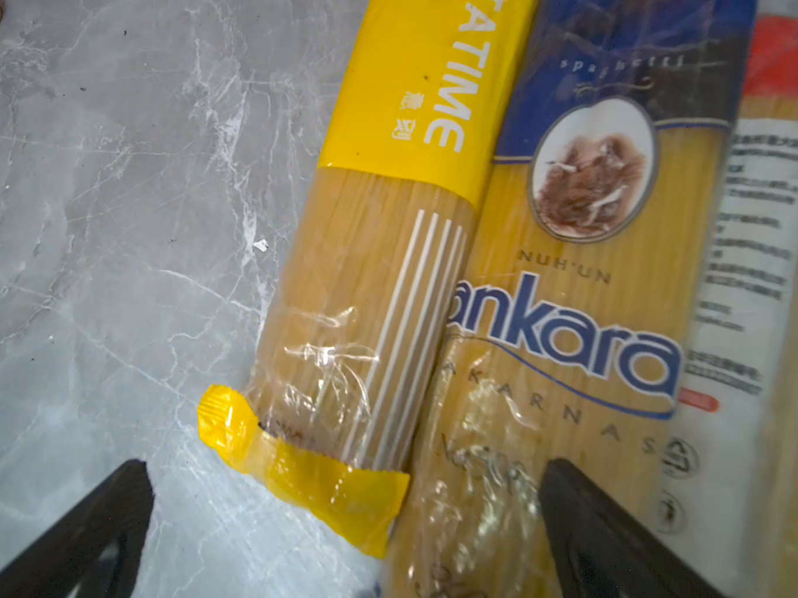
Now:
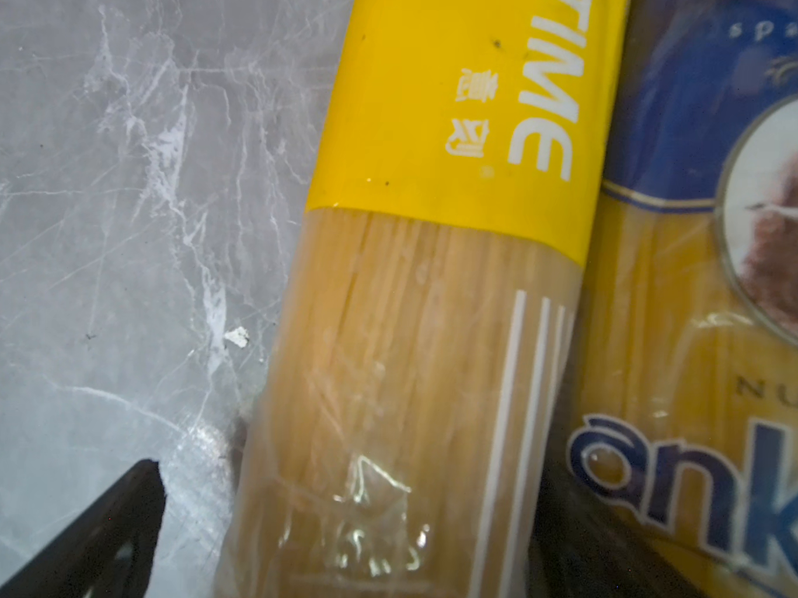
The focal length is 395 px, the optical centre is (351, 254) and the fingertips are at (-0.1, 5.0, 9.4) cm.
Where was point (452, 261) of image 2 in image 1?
[389, 195]
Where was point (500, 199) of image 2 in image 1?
[418, 162]
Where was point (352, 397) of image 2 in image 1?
[329, 265]
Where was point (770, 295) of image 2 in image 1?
[546, 209]
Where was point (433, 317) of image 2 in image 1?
[377, 225]
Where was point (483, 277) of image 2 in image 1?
[406, 204]
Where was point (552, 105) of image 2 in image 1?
[453, 111]
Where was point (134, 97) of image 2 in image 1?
[212, 97]
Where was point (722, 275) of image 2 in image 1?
[527, 198]
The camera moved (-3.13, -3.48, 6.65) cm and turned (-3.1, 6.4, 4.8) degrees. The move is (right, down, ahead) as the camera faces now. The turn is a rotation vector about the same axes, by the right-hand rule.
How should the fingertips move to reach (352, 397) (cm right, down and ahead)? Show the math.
In image 1: (329, 265)
Lens distortion: small
With the camera's turn undone = (329, 265) rotated by (3.1, -6.4, -4.8) degrees = (284, 247)
Shift in y = 247 − 397 = -150 px
Pixels from centre = 247 − 254 = -7 px
Depth = (focal length × move down − pixels from centre × move ahead) / shift = (395 × (-3.48) − (-7) × 6.65) / (-150) = (-1374.6 − (-46.55)) / (-150) = -1328.05 / (-150) = 8.9 cm
Right of the camera ≈ 0.0 cm
Down from the camera ≈ 3.0 cm
From the fingertips = (right, down, depth) − fingertips = (0.0, 3.0, 8.9) − (-0.1, 5.0, 9.4) = (0.1, -2.0, -0.5) cm
Between the fingers? no
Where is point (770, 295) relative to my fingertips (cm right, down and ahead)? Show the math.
In image 1: (546, 209)
Lens distortion: small
With the camera's turn undone = (546, 209) rotated by (3.1, -6.4, -4.8) degrees = (490, 176)
Shift in x = 490 − 770 = -280 px
Pixels from centre = 490 − 351 = 139 px
Depth = (focal length × move right − pixels from centre × move ahead) / shift = (395 × (-3.13) − 139 × 6.65) / (-280) = (-1236.35 − 924.35) / (-280) = -2160.7 / (-280) = 7.7 cm
Right of the camera = (x − centre x) × depth / focal length = (770 − 351) × 7.7 / 395 = 8.2 cm
Down from the camera = (y − centre y) × depth / focal length = (295 − 254) × 7.7 / 395 = 0.8 cm
From the fingertips = (right, down, depth) − fingertips = (8.2, 0.8, 7.7) − (-0.1, 5.0, 9.4) = (8.3, -4.2, -1.7) cm
Between the fingers? no
